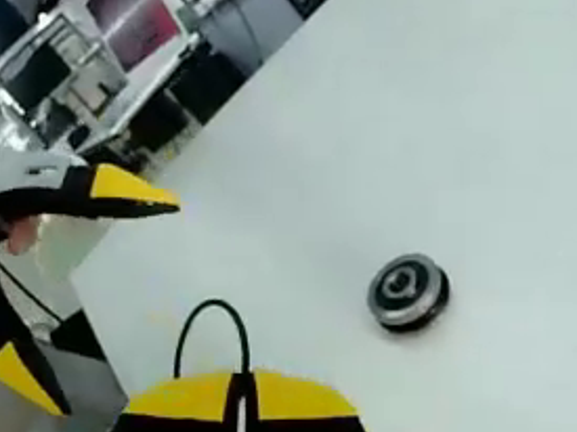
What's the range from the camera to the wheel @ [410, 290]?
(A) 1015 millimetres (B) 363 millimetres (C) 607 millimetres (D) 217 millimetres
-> D
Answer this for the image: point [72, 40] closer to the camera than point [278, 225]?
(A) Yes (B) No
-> B
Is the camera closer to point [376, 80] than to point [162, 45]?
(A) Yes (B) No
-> A
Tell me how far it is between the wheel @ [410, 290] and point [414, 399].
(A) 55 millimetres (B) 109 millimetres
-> A
